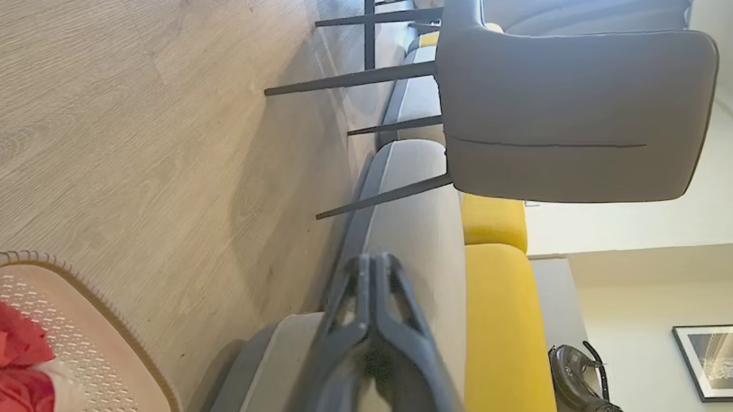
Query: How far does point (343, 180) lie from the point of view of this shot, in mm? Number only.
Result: 1571
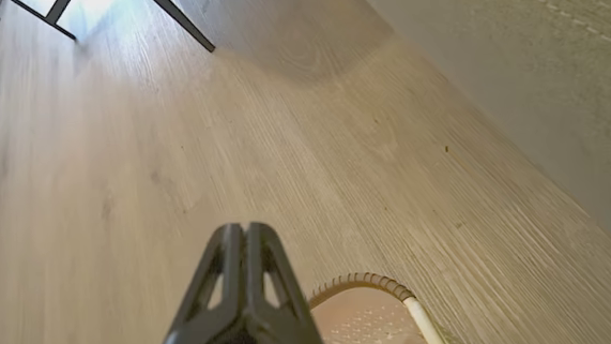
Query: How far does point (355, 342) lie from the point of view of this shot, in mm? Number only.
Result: 485
